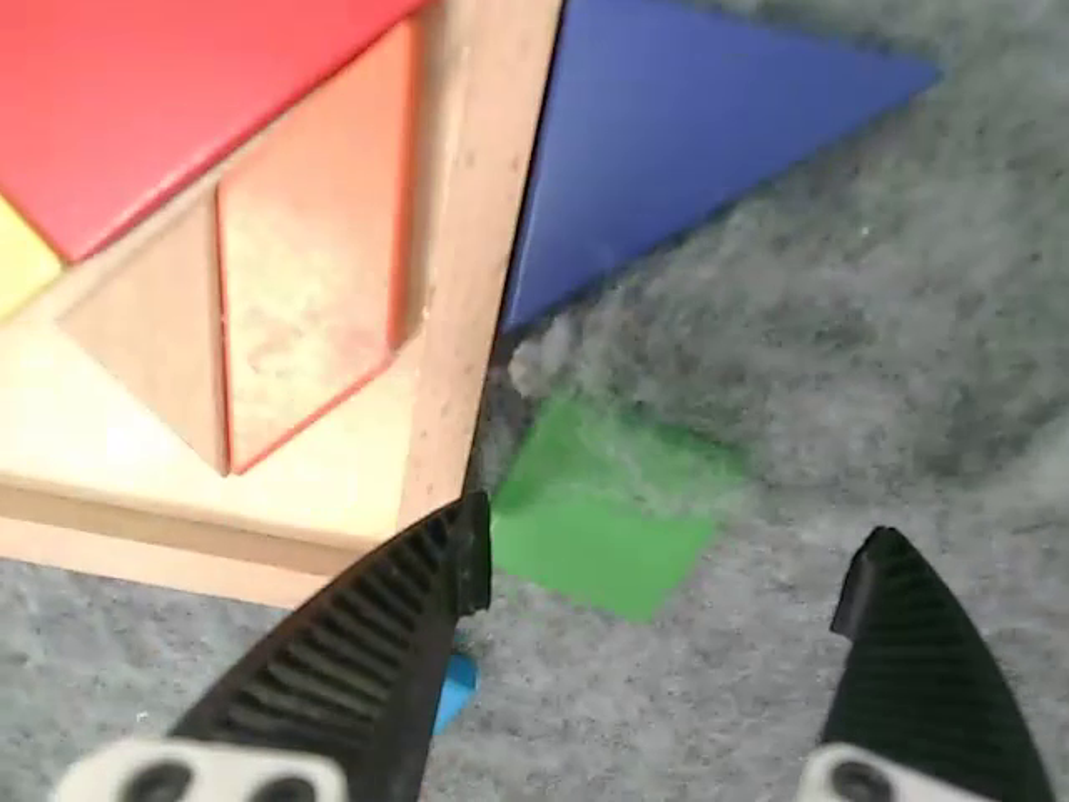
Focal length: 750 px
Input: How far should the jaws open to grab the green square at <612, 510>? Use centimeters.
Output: 3.7 cm
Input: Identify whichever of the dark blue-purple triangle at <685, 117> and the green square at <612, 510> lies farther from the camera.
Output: The green square
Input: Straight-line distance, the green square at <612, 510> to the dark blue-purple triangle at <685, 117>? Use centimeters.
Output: 6.4 cm
